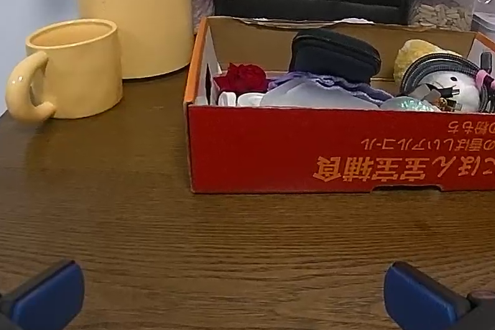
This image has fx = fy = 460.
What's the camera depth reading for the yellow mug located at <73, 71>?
406 mm
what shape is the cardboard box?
rectangular with an open top
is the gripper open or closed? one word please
open
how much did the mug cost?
i can't tell the mug's price from a photo.
